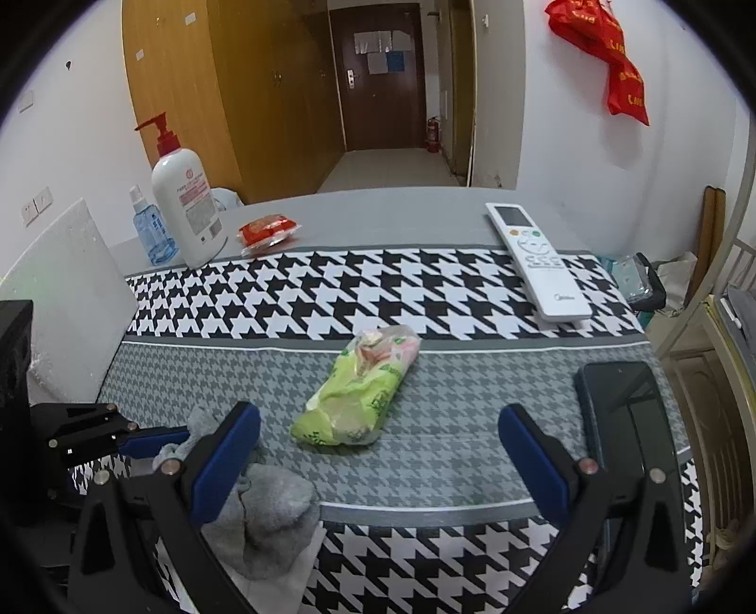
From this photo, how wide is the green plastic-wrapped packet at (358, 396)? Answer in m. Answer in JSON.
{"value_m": 0.037}
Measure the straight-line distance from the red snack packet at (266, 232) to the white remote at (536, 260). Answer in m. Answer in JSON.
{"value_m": 0.274}
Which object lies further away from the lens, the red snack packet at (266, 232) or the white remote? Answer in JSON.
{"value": "red snack packet"}
